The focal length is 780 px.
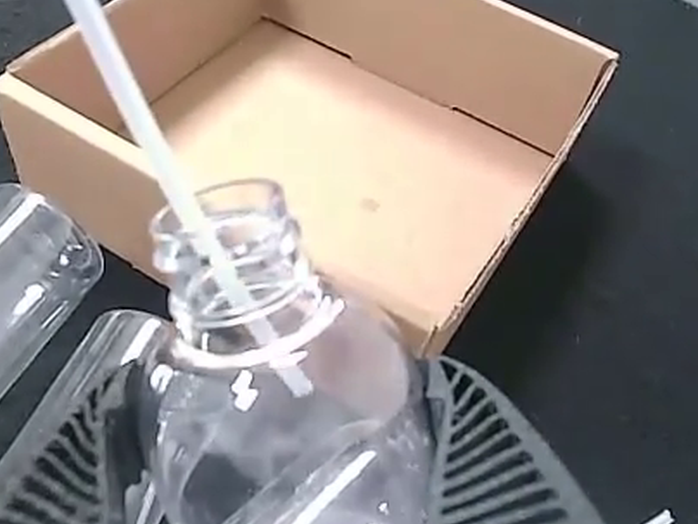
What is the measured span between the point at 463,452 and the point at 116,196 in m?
0.163

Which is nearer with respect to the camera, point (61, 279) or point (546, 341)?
point (61, 279)

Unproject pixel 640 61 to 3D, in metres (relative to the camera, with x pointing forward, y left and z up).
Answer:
(0.376, -0.134, 0.093)

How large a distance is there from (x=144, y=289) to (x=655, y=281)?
181 mm

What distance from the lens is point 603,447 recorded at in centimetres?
24.4

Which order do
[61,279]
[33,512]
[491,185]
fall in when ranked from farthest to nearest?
[491,185], [61,279], [33,512]

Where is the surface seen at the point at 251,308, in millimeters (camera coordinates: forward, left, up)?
(106, 13, -6)

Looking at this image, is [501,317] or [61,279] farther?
[501,317]

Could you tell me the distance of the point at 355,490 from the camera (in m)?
0.113

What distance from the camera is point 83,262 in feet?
0.769

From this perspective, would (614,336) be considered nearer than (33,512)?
No

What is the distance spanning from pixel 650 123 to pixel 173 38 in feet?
0.667

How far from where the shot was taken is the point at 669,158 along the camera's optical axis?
33.4 centimetres

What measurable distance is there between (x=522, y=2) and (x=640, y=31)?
0.058 meters

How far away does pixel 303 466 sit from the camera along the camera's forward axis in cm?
11.1

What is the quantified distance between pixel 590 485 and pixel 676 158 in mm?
161

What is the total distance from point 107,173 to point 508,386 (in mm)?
141

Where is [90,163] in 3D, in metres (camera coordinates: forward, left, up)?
(0.232, 0.077, 0.030)

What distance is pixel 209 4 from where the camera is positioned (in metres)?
0.310

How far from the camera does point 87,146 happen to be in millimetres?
227

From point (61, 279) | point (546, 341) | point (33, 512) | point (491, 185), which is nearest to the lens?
point (33, 512)

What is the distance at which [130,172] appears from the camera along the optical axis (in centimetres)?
22.5

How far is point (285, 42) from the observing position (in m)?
0.346
